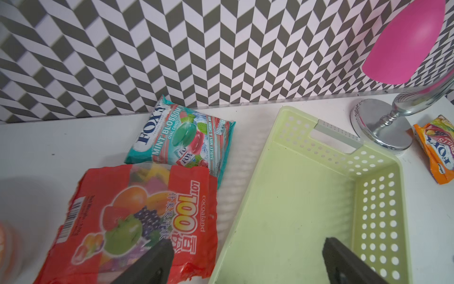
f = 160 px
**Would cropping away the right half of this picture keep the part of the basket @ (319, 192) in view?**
No.

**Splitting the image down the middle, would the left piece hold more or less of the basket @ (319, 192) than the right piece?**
Less.

